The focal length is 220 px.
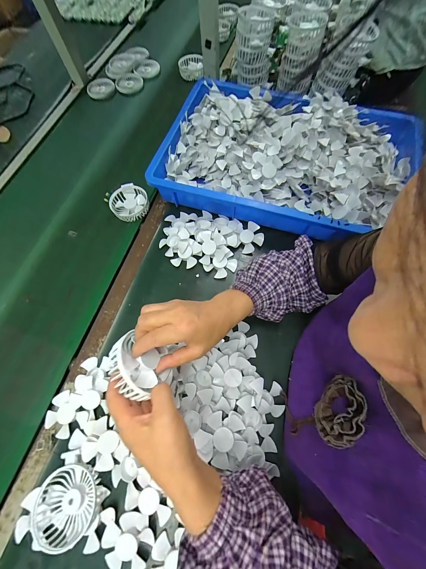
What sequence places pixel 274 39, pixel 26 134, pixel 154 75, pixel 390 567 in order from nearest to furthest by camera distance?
pixel 390 567 → pixel 274 39 → pixel 26 134 → pixel 154 75

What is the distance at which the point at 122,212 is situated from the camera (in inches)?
21.01

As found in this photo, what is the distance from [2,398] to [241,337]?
478mm

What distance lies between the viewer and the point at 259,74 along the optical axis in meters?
0.629

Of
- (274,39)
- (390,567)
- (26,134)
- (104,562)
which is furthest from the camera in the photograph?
(26,134)

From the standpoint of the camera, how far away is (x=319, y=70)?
570mm

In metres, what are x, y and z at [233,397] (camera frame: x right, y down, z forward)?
(0.036, 0.197, 0.383)

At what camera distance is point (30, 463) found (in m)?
0.370

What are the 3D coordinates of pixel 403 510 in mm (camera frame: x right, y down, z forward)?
(143, 169, 164)

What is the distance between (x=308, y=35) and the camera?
52.4cm

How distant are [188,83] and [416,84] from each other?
106.2 cm

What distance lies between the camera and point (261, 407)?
36.8 centimetres

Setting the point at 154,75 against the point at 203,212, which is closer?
the point at 203,212

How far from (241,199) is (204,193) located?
8.1 cm

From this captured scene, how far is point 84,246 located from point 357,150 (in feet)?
2.239

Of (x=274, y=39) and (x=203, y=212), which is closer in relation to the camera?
(x=203, y=212)

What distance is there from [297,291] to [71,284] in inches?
20.40

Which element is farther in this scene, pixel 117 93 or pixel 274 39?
pixel 117 93

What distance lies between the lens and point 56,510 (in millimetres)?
336

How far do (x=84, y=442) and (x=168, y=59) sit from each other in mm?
1097

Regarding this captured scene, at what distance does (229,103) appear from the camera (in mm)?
521

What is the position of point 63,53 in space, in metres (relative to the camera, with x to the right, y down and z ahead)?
(-0.478, -0.740, 0.703)

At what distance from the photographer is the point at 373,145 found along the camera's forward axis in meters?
0.535
